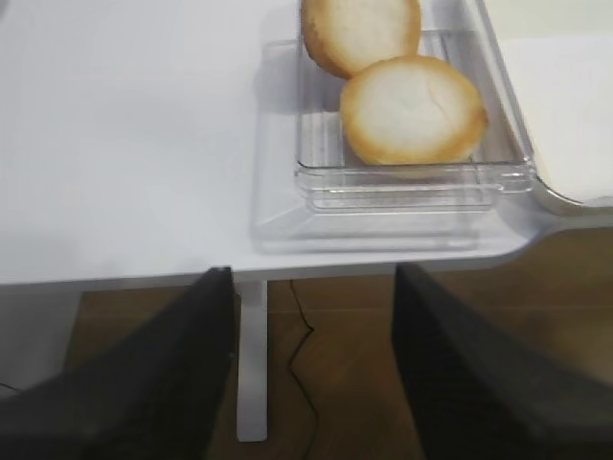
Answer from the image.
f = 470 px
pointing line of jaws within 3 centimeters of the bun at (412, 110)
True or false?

False

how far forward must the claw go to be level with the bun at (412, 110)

20.6 centimeters

